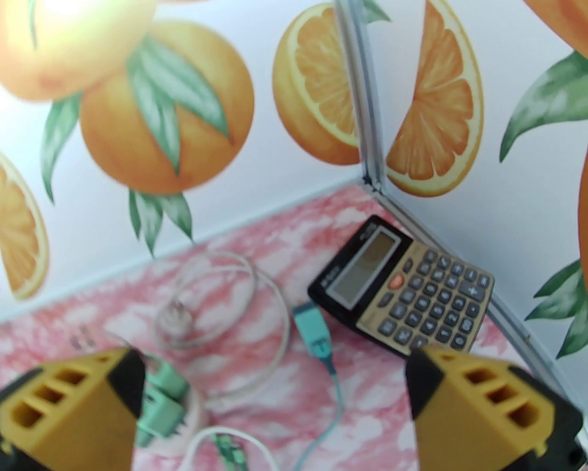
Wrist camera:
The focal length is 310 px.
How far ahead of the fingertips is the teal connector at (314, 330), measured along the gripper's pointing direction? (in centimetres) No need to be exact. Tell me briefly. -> 14 centimeters along the approach axis.
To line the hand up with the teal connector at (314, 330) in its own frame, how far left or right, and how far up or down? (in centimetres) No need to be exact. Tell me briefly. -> It's 3 centimeters to the right and 13 centimeters down.
